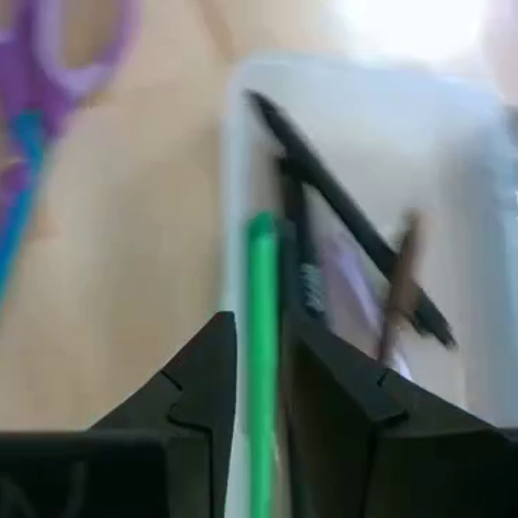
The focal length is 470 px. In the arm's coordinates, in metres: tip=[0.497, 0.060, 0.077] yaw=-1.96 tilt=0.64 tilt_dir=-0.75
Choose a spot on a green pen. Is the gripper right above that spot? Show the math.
Green pen: at (264, 346)
Where the gripper would land: (197, 350)
Error right in the image ≈ 0.024 m
Error up in the image ≈ 0.001 m
Image right, in the arm's axes = (cos(yaw), sin(yaw)) = (cos(-1.96), sin(-1.96)) = (-0.379, -0.925)
Image up, in the arm's axes = (-sin(yaw), cos(yaw)) = (0.925, -0.379)
Move = error right × image right + error up × image up = 0.024 × (-0.379, -0.925) + 0.001 × (0.925, -0.379) = (-0.008, -0.023) m
Goal = tip + move = (0.497, 0.060) + (-0.008, -0.023) = (0.489, 0.037) m
Length of the move = √((-0.008)² + (-0.023)²) = 0.024 m
Lined up (within 0.02 m)? 0.024 ≥ 0.02, so no
